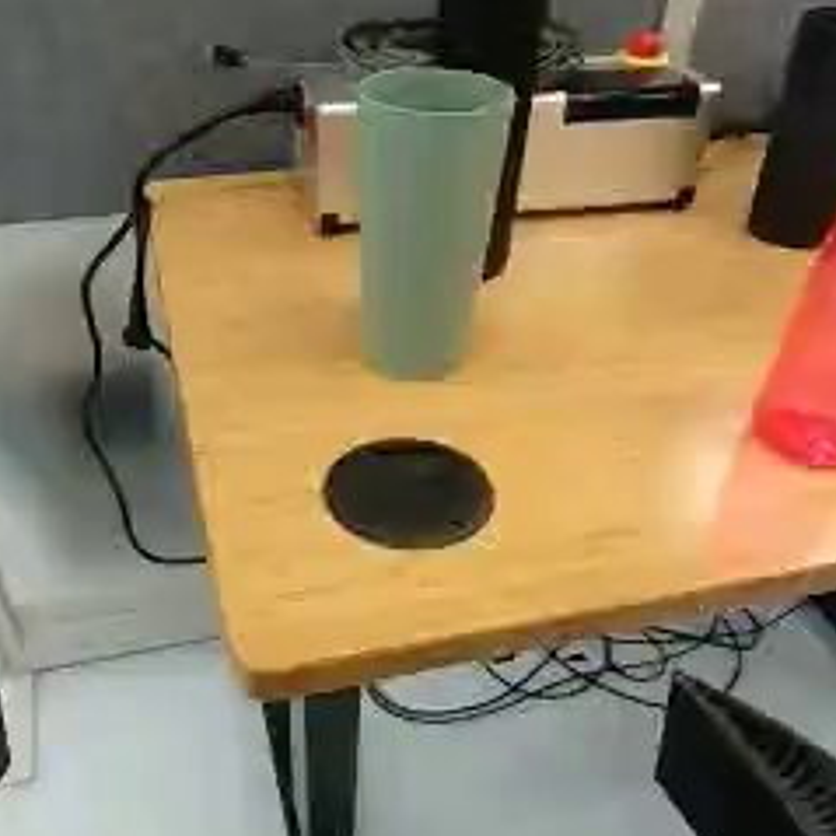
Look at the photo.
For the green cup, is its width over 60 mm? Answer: yes
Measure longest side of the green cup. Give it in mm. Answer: 183
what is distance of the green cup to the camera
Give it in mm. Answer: 430
